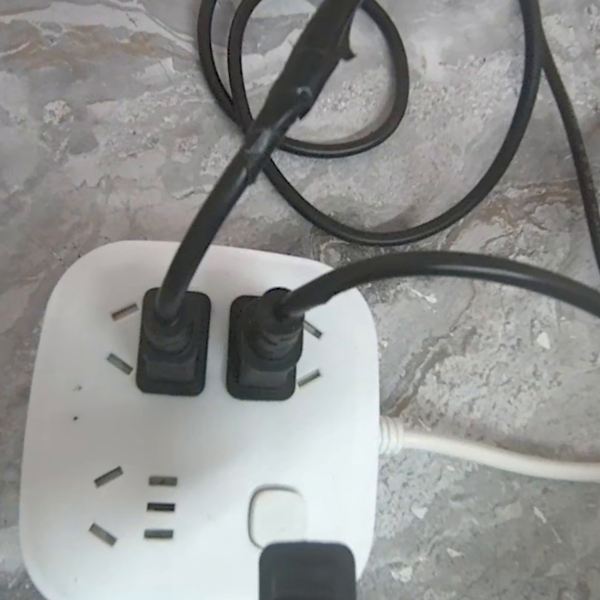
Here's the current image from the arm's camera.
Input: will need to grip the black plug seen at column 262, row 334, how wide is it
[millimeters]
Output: 19
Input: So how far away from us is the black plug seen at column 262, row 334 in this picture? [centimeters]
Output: 15.7
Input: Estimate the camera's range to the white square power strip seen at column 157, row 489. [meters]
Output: 0.165
